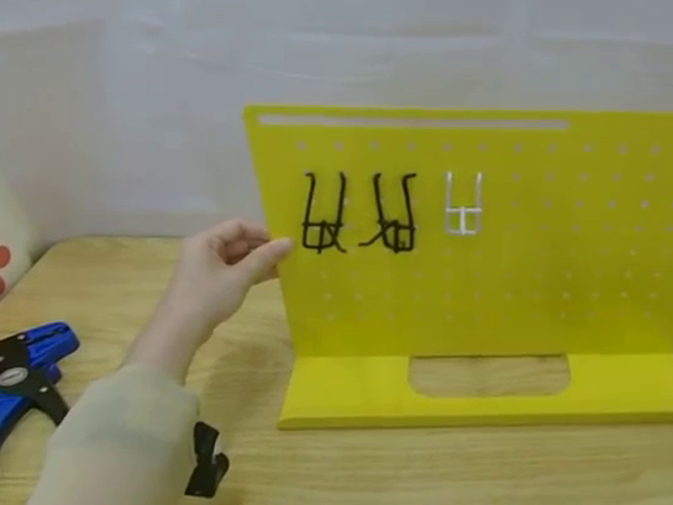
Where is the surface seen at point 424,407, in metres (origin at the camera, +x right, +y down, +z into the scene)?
(0.076, 0.148, 0.520)

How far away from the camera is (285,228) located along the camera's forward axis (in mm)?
496

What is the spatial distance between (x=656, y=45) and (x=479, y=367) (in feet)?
1.244

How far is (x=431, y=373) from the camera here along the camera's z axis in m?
0.550

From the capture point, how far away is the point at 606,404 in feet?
1.625

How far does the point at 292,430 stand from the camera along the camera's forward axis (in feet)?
1.713

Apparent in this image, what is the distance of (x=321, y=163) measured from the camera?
45.8 centimetres

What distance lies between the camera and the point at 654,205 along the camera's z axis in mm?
441

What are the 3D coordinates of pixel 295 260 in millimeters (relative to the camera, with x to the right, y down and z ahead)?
(-31, 7, 512)

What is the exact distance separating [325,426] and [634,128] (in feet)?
1.188

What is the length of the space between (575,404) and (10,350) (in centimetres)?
50.0

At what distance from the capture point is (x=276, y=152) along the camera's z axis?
45.6 centimetres

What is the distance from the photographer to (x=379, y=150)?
44.5 centimetres

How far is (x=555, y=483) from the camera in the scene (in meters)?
0.447

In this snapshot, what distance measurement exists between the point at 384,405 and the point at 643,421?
0.740ft

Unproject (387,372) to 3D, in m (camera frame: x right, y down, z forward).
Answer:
(0.047, 0.121, 0.558)

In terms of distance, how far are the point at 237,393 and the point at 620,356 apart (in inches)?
13.76

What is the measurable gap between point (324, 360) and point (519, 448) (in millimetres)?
199
